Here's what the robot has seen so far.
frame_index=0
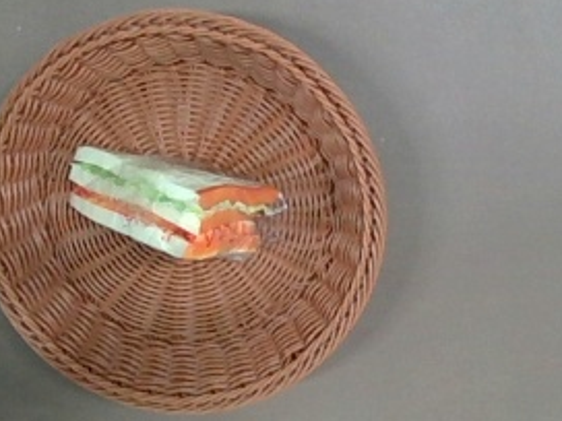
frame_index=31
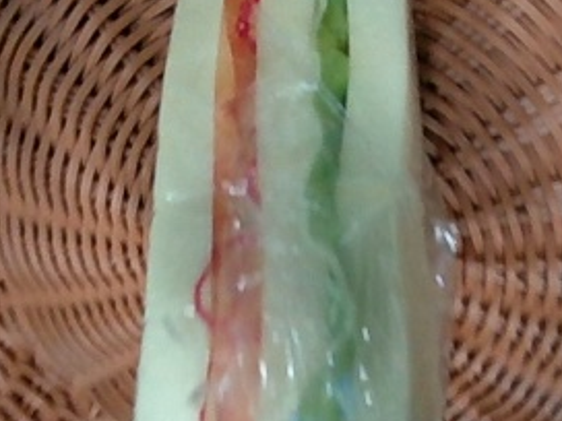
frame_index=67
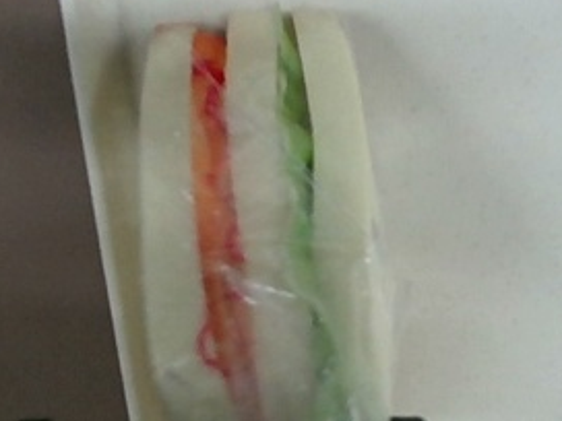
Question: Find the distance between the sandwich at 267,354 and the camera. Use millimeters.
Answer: 143 mm.

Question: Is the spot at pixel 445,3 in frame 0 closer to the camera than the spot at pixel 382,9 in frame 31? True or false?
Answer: False.

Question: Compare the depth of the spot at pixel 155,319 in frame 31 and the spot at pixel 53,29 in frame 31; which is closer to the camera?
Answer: The spot at pixel 155,319 in frame 31.

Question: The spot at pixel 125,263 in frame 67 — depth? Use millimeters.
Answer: 224 mm.

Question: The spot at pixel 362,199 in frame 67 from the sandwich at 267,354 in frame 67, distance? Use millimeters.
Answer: 35 mm.

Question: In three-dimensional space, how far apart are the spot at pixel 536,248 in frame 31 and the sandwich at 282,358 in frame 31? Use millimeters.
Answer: 96 mm.

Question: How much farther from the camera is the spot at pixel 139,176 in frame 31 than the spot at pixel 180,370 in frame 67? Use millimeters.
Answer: 82 mm.

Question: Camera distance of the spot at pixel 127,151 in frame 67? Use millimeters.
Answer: 215 mm.

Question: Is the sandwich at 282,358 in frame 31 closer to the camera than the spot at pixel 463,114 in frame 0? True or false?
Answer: True.

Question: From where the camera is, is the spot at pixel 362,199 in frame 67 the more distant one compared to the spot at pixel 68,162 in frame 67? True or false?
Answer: False.

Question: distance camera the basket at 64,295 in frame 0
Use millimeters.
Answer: 626 mm.

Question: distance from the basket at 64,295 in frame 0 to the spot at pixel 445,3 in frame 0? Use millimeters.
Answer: 365 mm.

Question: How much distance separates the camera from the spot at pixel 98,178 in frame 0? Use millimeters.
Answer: 577 mm.

